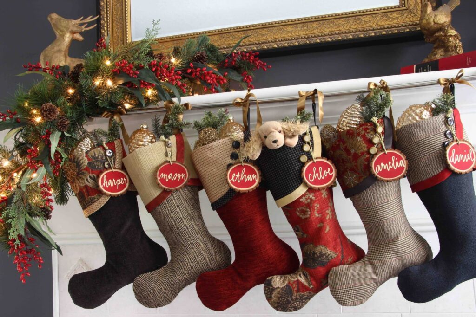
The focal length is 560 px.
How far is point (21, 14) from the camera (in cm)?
211.4
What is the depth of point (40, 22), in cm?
208.8
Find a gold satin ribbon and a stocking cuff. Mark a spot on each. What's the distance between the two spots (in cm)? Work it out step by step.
Gold satin ribbon: at (386, 90), depth ≈ 139.3 cm
Stocking cuff: at (428, 149), depth ≈ 132.3 cm
Difference across the image ≈ 16.8 cm
Depth difference = 139.3 − 132.3 = 7.0 cm
Distance = √(difference across the image² + depth difference²) = √(16.8² + 7.0²) = 18.2 cm
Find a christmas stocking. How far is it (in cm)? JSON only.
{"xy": [372, 214], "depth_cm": 135.8}
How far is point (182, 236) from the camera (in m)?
1.451
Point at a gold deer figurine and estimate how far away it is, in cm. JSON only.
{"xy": [64, 40], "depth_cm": 172.8}
